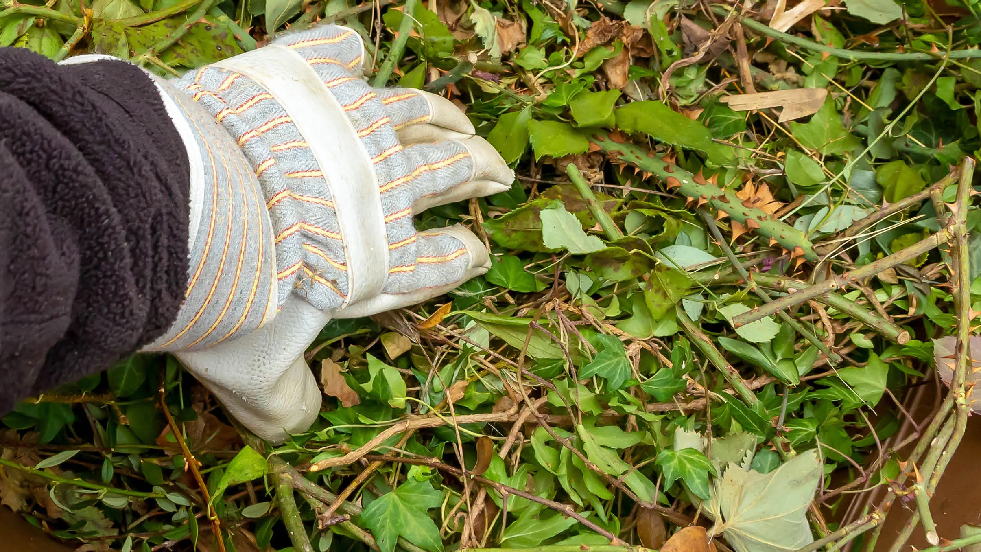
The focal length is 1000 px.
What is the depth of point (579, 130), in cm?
46.5
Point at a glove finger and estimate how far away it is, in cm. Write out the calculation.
Position in the image: (428, 271)
Opposite edges: (334, 316), (480, 242)
Size in the image = sqrt((480 - 334)^2 + (316 - 242)^2) = 164 px
Real size: about 7.0 cm
Distance = focal length * real size / size in the image = 1000 * 7.0 / 164 = 42.7 cm
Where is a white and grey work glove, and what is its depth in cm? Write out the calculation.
Position in the image: (313, 212)
Opposite edges: (231, 411), (365, 49)
Size in the image = sqrt((365 - 231)^2 + (411 - 49)^2) = 386 px
Real size: about 14.9 cm
Distance = focal length * real size / size in the image = 1000 * 14.9 / 386 = 38.6 cm
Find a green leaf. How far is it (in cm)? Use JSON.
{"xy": [773, 520], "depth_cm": 41.3}
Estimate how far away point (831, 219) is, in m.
0.48
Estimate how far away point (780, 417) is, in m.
0.45
